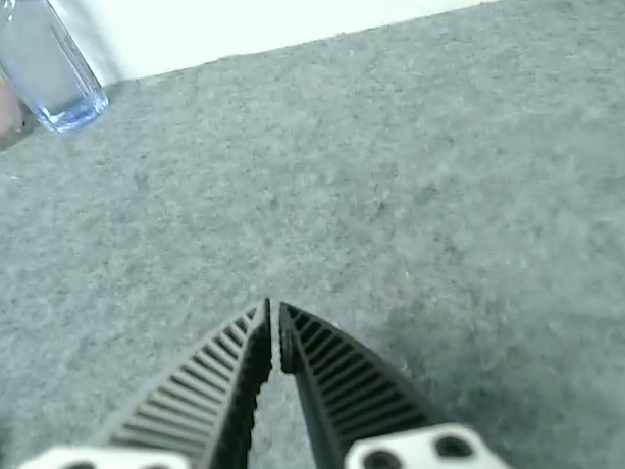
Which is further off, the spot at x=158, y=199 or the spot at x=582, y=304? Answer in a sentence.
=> Of the spot at x=158, y=199 and the spot at x=582, y=304, the camera is farther from the spot at x=158, y=199.
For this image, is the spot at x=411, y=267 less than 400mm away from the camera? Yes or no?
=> Yes
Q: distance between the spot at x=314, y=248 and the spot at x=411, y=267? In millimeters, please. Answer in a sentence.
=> distance from the spot at x=314, y=248 to the spot at x=411, y=267 is roughly 56mm
